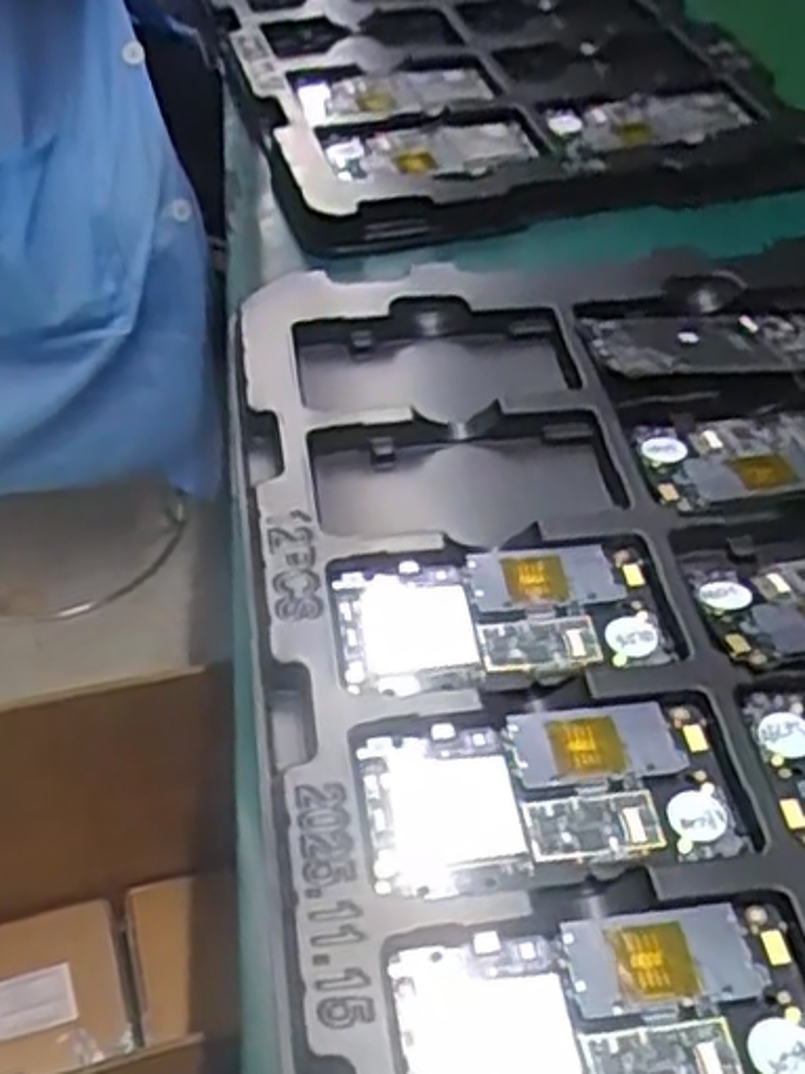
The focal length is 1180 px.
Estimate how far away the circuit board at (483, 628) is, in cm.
46.7
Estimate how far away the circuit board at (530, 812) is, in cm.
41.1
